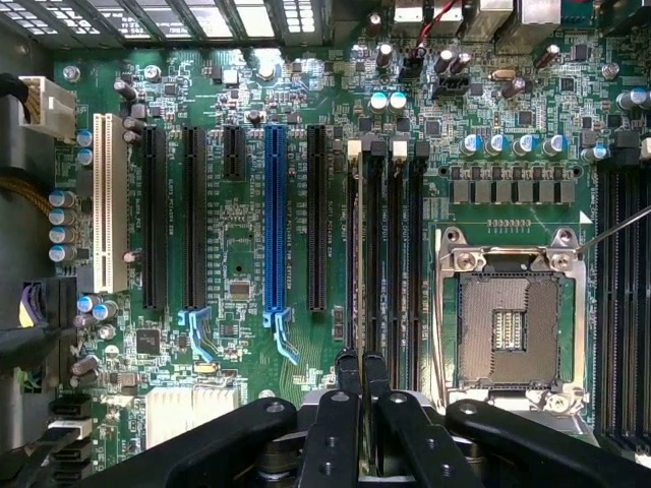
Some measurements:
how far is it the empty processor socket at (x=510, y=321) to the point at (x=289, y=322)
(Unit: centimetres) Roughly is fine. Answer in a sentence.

Going straight from the empty processor socket at (x=510, y=321) to the point at (x=289, y=322) covers 11 centimeters.

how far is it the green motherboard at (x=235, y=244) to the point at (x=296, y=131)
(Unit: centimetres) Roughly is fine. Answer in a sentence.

Going straight from the green motherboard at (x=235, y=244) to the point at (x=296, y=131) covers 6 centimeters.

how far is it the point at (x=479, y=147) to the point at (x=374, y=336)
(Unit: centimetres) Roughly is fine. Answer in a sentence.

Going straight from the point at (x=479, y=147) to the point at (x=374, y=336) covers 11 centimeters.

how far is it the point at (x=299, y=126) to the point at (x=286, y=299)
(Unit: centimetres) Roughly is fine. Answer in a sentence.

Going straight from the point at (x=299, y=126) to the point at (x=286, y=299) covers 9 centimeters.

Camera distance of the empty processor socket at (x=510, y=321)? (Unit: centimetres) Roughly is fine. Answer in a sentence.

The z-distance from the camera to the empty processor socket at (x=510, y=321) is 20 centimeters.

